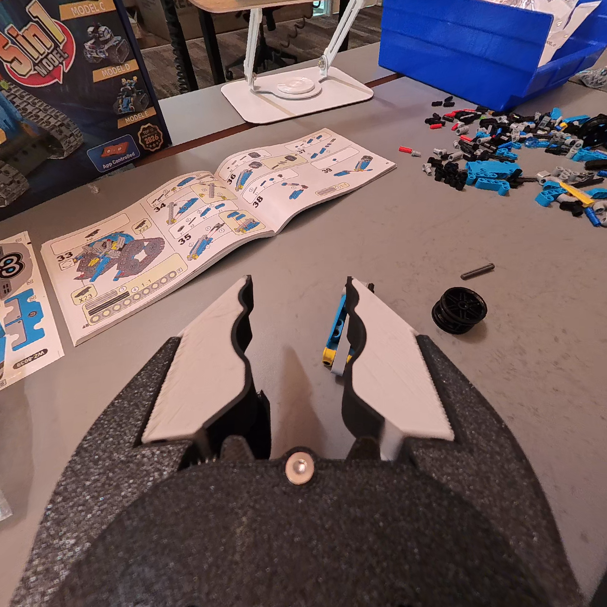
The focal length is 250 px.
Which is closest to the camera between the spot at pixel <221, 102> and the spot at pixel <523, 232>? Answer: The spot at pixel <523, 232>, I think.
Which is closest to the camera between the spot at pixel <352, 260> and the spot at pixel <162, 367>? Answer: The spot at pixel <162, 367>, I think.
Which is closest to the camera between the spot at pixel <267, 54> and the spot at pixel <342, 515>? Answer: The spot at pixel <342, 515>, I think.
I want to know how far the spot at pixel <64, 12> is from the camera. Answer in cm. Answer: It's 21.2 centimetres away.
